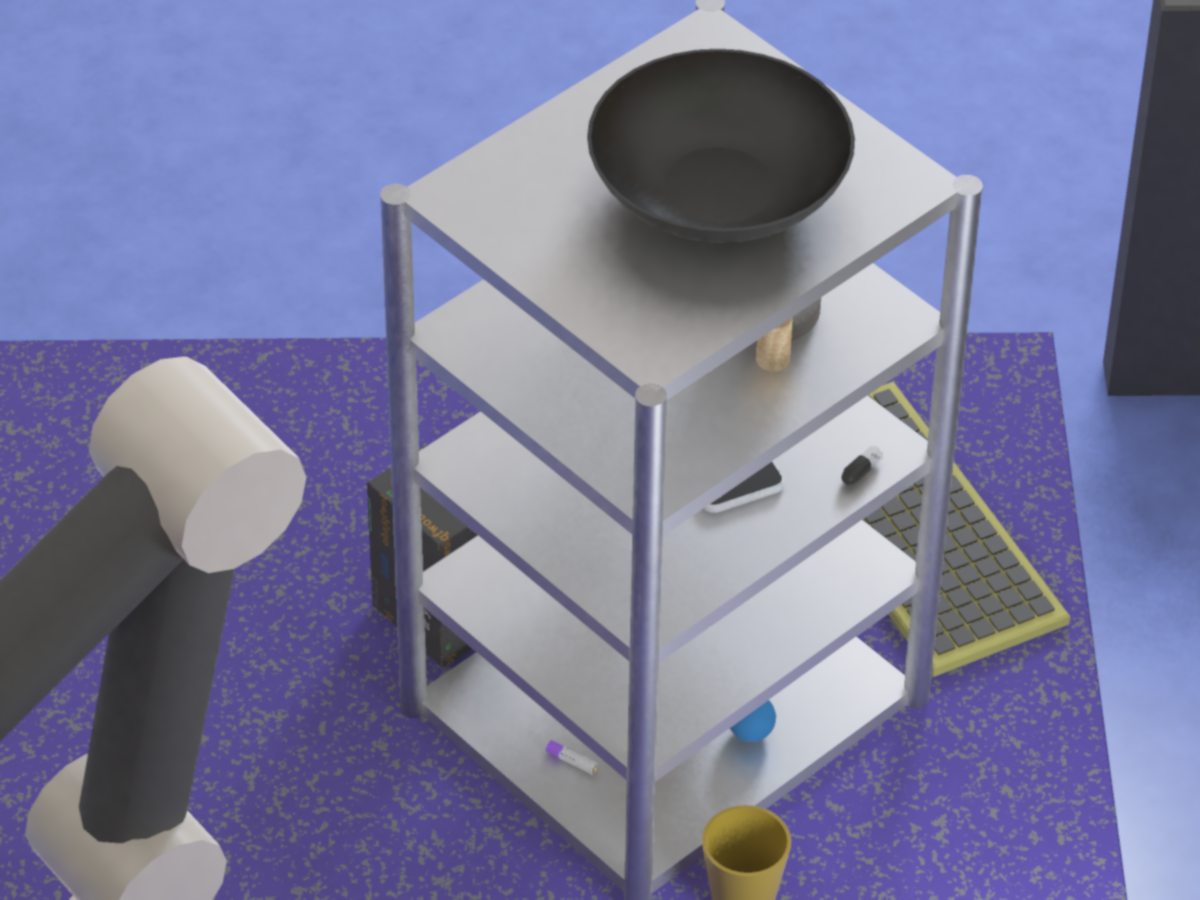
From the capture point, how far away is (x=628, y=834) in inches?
127.31

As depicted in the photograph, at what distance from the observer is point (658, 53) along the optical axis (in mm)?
3125

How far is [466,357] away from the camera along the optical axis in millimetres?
3105

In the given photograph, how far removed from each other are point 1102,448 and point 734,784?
164.6 centimetres

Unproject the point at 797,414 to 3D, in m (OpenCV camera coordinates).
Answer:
(0.144, -0.026, 3.069)

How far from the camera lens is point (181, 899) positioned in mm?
3140

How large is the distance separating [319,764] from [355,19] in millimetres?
2182

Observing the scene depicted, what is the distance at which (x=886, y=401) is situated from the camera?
12.009ft

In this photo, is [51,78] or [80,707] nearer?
[80,707]

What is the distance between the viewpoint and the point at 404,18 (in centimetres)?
542.9

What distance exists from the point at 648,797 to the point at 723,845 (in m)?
0.125

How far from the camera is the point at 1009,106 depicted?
17.470ft

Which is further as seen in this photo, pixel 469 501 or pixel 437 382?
pixel 437 382

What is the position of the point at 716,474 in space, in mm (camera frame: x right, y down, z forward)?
(84, 18, 3027)

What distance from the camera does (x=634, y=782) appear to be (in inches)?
125.28

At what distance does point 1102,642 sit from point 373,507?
4.950 ft

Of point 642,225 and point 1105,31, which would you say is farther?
point 1105,31
